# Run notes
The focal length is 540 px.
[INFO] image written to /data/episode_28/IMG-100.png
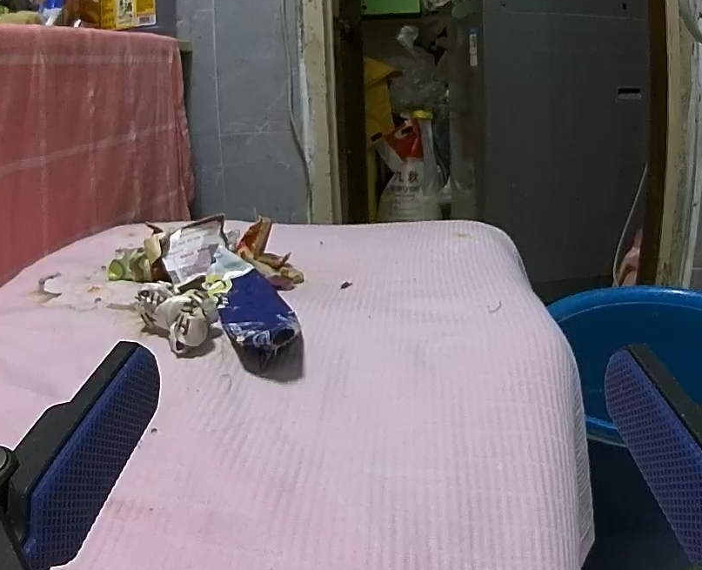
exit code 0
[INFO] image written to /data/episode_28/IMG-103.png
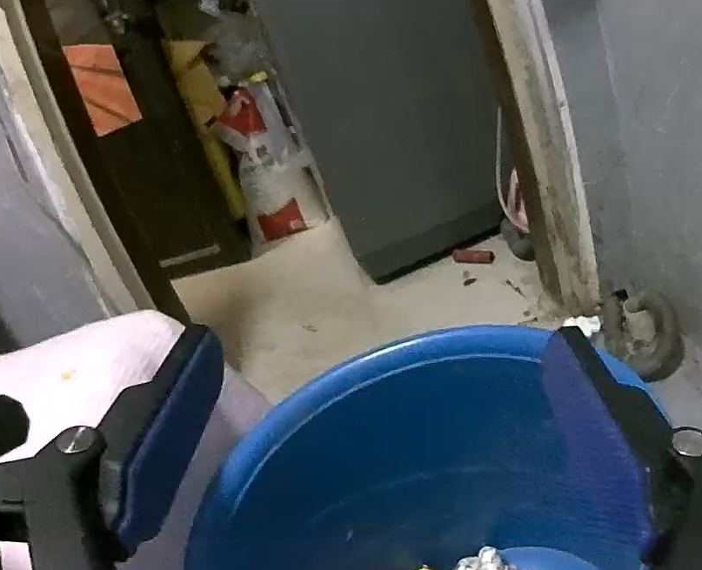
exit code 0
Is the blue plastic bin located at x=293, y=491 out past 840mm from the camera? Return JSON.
{"value": false}
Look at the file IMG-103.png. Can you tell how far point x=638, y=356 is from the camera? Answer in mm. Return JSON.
{"value_mm": 772}
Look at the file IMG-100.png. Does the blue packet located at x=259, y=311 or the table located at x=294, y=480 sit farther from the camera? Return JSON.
{"value": "blue packet"}
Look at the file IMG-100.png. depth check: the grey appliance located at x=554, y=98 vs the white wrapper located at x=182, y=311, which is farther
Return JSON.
{"value": "grey appliance"}
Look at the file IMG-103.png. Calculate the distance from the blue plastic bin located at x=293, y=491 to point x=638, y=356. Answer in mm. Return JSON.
{"value_mm": 653}
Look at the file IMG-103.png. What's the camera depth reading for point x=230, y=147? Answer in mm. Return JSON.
{"value_mm": 1594}
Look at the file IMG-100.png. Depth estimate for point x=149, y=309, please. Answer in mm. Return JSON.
{"value_mm": 312}
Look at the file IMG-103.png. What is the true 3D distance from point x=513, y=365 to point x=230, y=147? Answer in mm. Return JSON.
{"value_mm": 1436}
